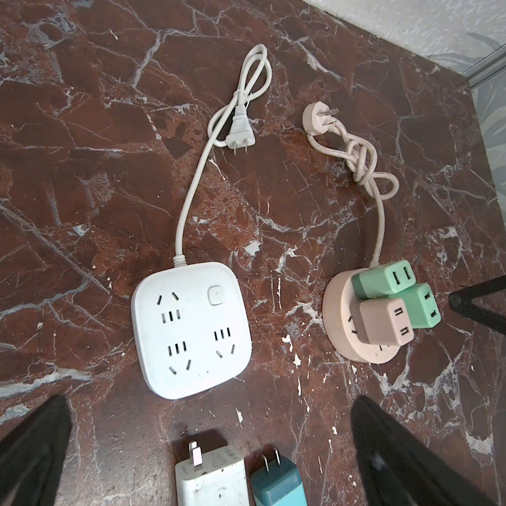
Nudging the teal plug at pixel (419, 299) sideways with fingers on its right side in the camera's view: toward the gripper or away from the gripper? Answer in JSON.
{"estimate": "toward the gripper"}
If the white square power strip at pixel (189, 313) were pulled directly toward the teal plug, would it move to the right or left in the image? Answer in JSON.
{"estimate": "right"}
